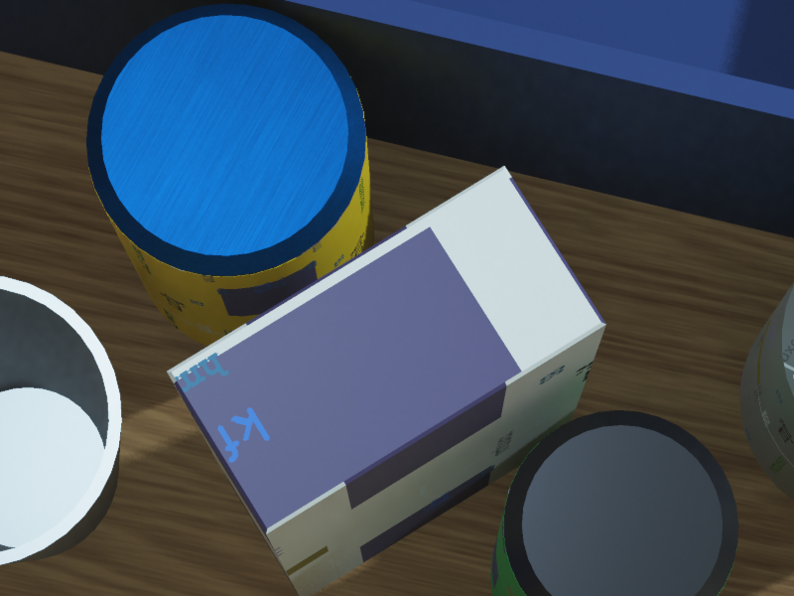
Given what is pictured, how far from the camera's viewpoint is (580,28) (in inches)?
31.40

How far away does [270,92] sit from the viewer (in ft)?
2.206

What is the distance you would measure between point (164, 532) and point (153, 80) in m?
0.154

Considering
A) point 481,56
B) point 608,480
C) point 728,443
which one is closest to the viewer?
point 608,480

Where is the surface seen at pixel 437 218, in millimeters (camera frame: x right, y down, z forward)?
(9, -17, 608)

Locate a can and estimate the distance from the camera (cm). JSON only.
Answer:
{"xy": [230, 163], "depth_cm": 66.9}

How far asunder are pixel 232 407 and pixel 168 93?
0.336ft

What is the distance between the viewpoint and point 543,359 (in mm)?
602

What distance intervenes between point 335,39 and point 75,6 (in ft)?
0.245

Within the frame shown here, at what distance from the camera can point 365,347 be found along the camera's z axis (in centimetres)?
60.3

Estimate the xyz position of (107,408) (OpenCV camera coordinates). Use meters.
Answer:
(-0.070, 0.027, 0.695)

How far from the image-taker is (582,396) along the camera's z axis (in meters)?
0.782

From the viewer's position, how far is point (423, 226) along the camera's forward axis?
0.608 meters

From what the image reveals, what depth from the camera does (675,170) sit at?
29.42 inches

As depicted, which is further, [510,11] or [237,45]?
[510,11]

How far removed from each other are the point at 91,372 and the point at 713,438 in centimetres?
17.7

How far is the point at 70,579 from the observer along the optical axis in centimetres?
77.4

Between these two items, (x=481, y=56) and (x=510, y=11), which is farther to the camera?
(x=510, y=11)
